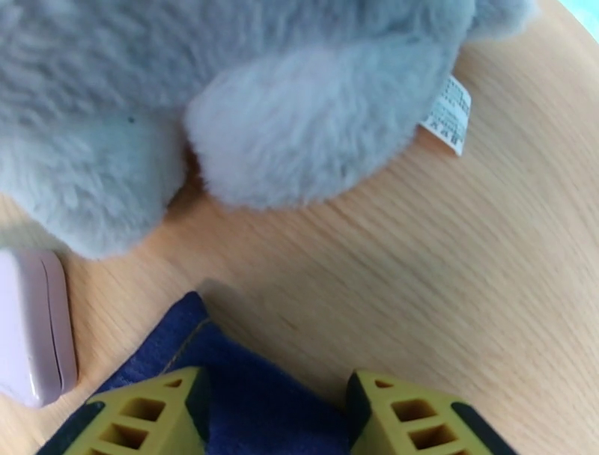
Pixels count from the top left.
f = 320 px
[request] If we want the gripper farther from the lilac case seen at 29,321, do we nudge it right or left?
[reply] right
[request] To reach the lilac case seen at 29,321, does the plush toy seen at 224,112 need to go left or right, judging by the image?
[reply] left
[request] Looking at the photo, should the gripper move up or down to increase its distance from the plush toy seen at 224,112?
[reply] down
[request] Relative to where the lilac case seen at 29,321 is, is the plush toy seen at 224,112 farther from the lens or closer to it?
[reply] closer
